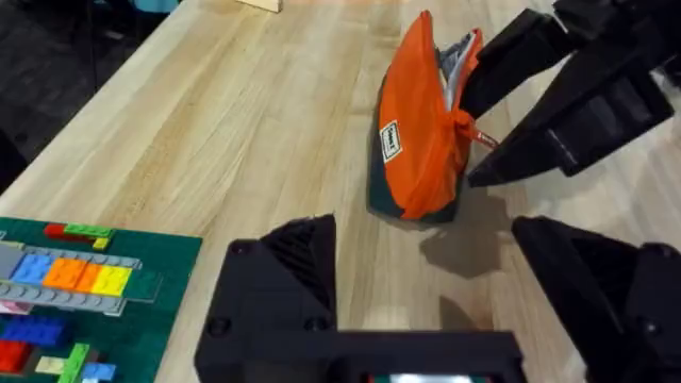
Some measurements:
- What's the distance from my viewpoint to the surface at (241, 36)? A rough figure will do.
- Approx. 51 cm
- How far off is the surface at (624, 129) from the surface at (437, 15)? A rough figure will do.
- Approx. 46 cm
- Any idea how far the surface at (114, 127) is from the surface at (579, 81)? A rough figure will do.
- Approx. 39 cm
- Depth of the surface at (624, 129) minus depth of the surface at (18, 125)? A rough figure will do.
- Approx. -143 cm
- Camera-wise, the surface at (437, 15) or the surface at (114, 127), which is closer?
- The surface at (114, 127)
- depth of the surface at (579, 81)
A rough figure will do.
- Approx. 20 cm
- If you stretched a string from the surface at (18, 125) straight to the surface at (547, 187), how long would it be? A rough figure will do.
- Approx. 201 cm
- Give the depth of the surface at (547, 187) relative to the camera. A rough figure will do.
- Approx. 38 cm
